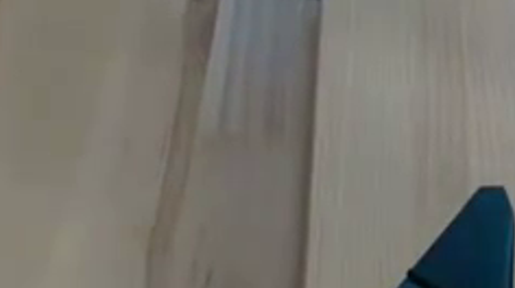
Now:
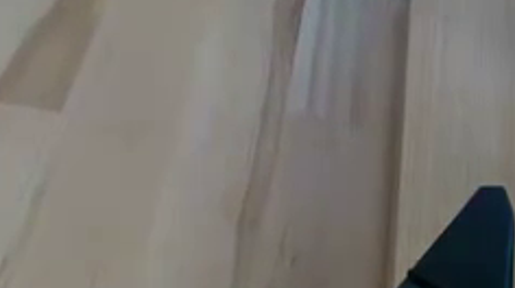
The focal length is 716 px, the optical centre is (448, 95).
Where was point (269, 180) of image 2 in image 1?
[181, 199]
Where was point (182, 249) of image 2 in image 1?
[88, 277]
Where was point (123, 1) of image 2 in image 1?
[22, 21]
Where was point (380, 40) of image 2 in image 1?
[296, 51]
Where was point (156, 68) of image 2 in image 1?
[58, 90]
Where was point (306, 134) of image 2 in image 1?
[219, 150]
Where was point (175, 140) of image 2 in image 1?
[80, 164]
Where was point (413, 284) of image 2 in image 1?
on the gripper
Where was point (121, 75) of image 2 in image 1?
[20, 98]
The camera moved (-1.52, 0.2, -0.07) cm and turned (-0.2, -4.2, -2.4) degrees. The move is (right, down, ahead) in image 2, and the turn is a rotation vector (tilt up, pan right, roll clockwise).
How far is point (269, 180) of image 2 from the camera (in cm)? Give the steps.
Same point in image 1: (181, 199)
Lens distortion: small
Without the rotation = (181, 199) rotated by (0.2, 4.2, 2.4) degrees = (235, 184)
Disparity in x = 235 - 269 = -34 px
Pixels from centre = 235 - 448 = -213 px
Depth = (focal length · move right - pixels from centre · move ahead) / disparity = (716 · (-1.52) - (-213) · (-0.07)) / (-34) = (-1088.32 - 14.91) / (-34) = -1103.23 / (-34) = 32.4 cm
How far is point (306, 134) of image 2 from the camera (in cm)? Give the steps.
Same point in image 1: (219, 150)
Lens distortion: small
Without the rotation = (219, 150) rotated by (0.2, 4.2, 2.4) degrees = (274, 138)
Disparity in x = 274 - 306 = -32 px
Pixels from centre = 274 - 448 = -174 px
Depth = (focal length · move right - pixels from centre · move ahead) / disparity = (716 · (-1.52) - (-174) · (-0.07)) / (-32) = (-1088.32 - 12.18) / (-32) = -1100.5 / (-32) = 34.4 cm
